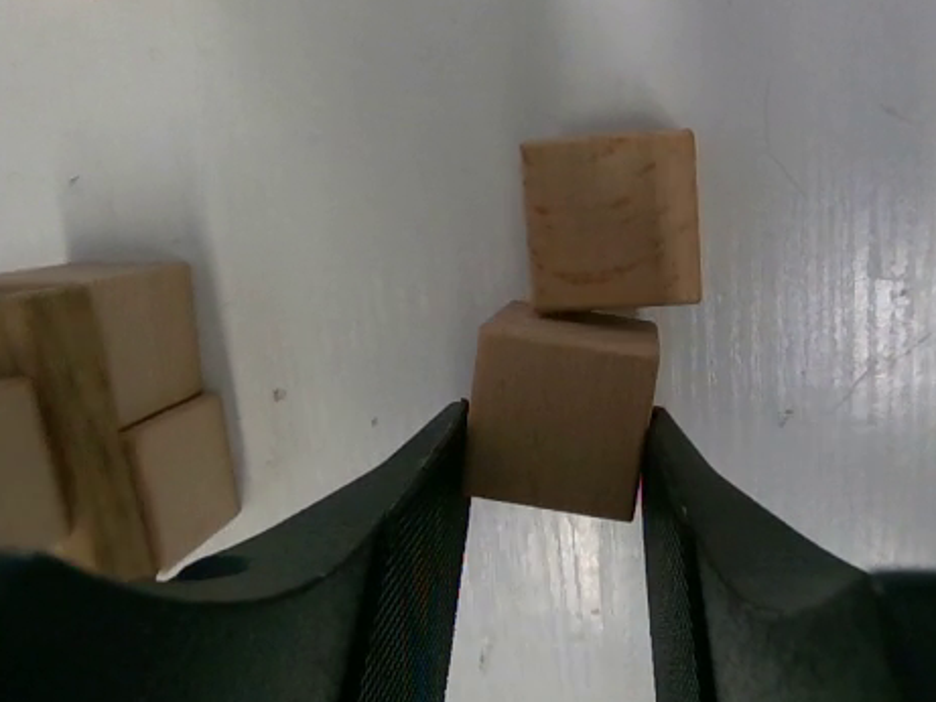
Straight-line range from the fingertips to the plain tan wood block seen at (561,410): 1.3 cm.
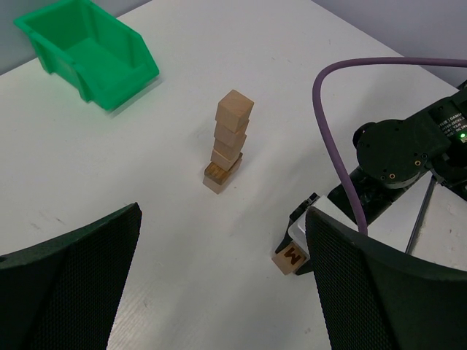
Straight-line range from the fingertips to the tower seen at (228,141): 21.1 cm.
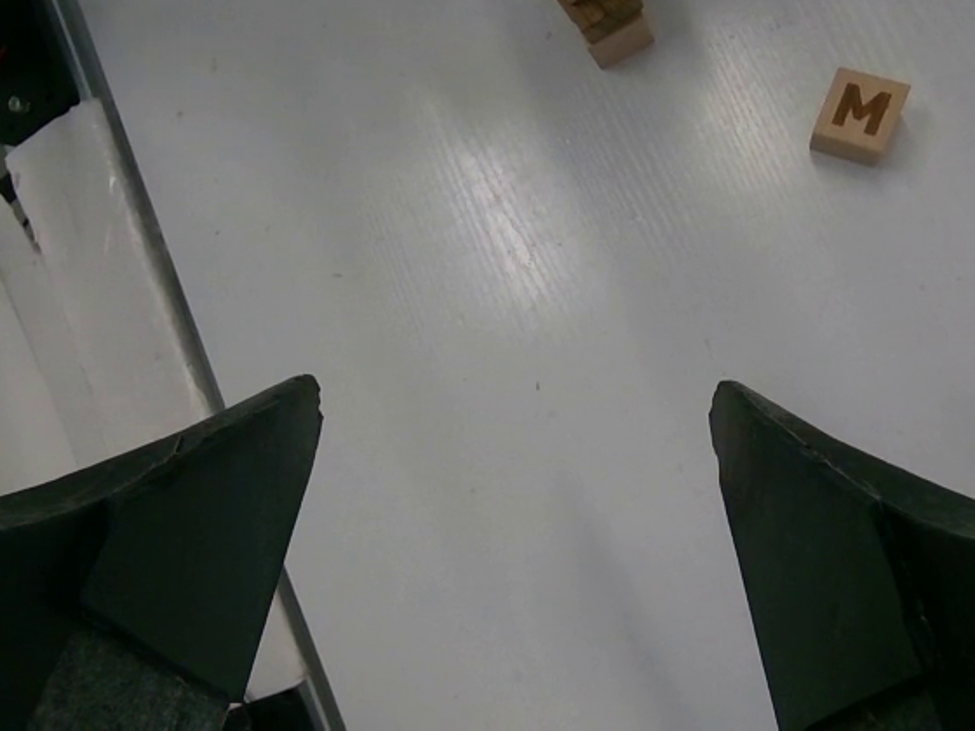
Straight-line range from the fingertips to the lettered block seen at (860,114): 21.7 cm.
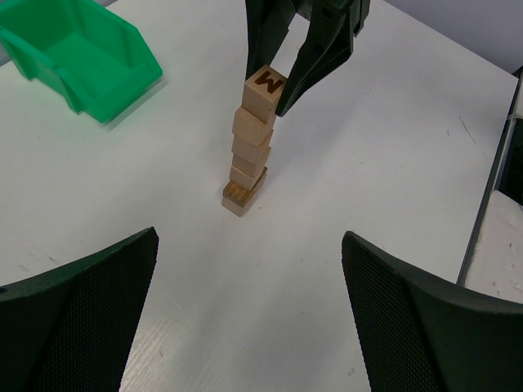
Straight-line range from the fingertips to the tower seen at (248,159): 18.8 cm.
